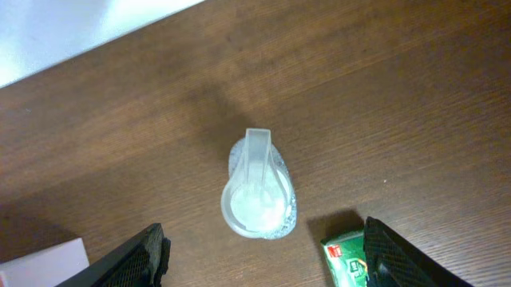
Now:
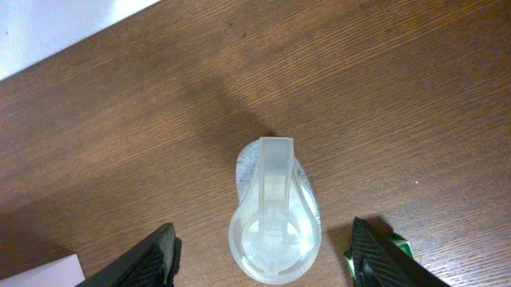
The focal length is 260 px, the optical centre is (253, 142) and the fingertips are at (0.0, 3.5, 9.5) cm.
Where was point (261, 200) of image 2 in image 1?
[246, 177]
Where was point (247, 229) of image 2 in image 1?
[235, 196]
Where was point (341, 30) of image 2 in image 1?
[324, 49]
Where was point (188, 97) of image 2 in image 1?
[190, 101]
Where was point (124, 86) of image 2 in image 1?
[132, 88]
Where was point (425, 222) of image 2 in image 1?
[391, 216]
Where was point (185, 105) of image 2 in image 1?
[187, 108]
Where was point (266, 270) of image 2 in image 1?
[248, 226]
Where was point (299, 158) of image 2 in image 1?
[285, 157]
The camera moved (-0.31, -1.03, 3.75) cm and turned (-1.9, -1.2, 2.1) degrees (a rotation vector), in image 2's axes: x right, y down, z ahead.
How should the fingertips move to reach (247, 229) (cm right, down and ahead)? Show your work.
Same point in image 1: (235, 196)
Lens distortion: small
Without the rotation = (235, 196) rotated by (1.9, 1.2, -2.1) degrees = (242, 188)
Disparity in y = 188 - 229 = -41 px
Pixels from centre = 188 - 142 = 46 px
Depth = (focal length · move down - pixels from centre · move ahead) / disparity = (260 · (-1.03) - 46 · 3.75) / (-41) = (-267.8 - 172.5) / (-41) = -440.3 / (-41) = 10.7 cm
Right of the camera = (x - centre x) · depth / focal length = (247 - 253) · 10.7 / 260 = -0.2 cm
Down from the camera = (y - centre y) · depth / focal length = (229 - 142) · 10.7 / 260 = 3.6 cm
From the fingertips = (right, down, depth) - fingertips = (-0.2, 3.6, 10.7) - (0.0, 3.5, 9.5) = (-0.2, 0.1, 1.2) cm
Between the fingers? maybe
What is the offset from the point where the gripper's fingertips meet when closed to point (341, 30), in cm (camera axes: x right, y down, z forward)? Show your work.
Same point in image 1: (324, 49)
Lens distortion: small
Without the rotation = (324, 49) rotated by (1.9, 1.2, -2.1) degrees = (327, 36)
Disparity in x = 327 - 341 = -14 px
Pixels from centre = 327 - 253 = 74 px
Depth = (focal length · move right - pixels from centre · move ahead) / disparity = (260 · (-0.31) - 74 · 3.75) / (-14) = (-80.6 - 277.5) / (-14) = -358.1 / (-14) = 25.6 cm
Right of the camera ≈ 8.8 cm
Down from the camera ≈ -11.2 cm
From the fingertips = (right, down, depth) - fingertips = (8.8, -11.2, 25.6) - (0.0, 3.5, 9.5) = (8.8, -14.7, 16.1) cm
Between the fingers? no
